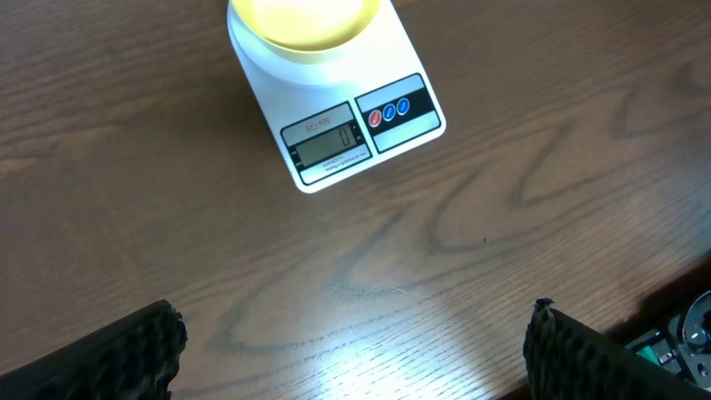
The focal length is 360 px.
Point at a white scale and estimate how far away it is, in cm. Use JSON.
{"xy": [351, 110], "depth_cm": 32.6}
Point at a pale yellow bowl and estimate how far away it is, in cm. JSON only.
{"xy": [304, 28], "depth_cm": 30.9}
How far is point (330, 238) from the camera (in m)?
0.333
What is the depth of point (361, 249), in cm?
33.5
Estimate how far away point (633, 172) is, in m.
0.370
